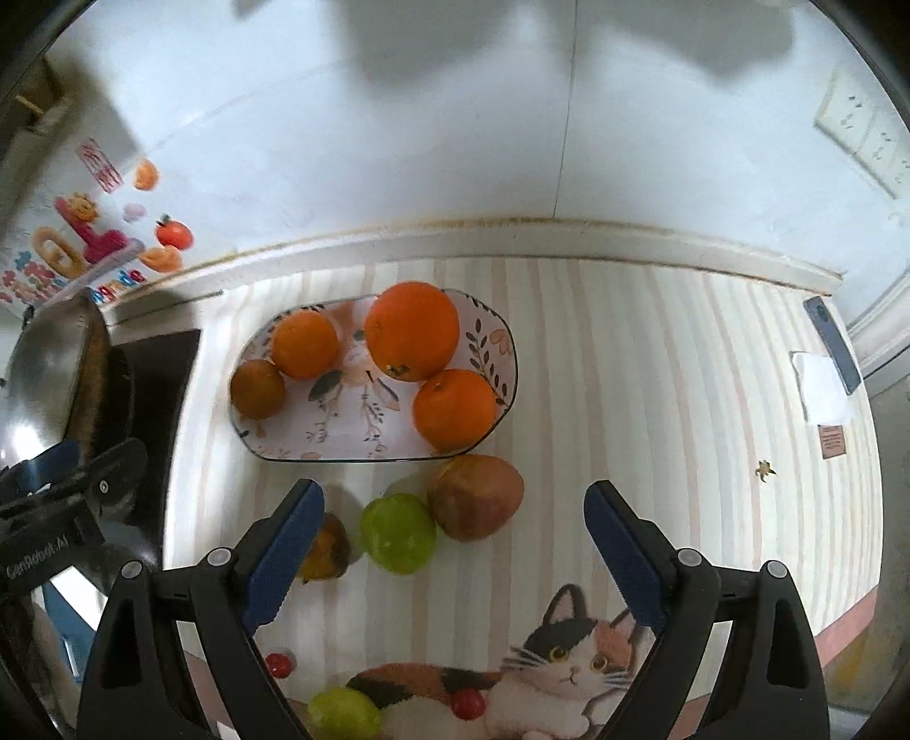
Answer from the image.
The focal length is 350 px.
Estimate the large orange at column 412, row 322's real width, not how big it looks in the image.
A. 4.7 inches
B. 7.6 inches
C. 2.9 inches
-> C
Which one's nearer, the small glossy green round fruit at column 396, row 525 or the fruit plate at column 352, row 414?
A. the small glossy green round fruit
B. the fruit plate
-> A
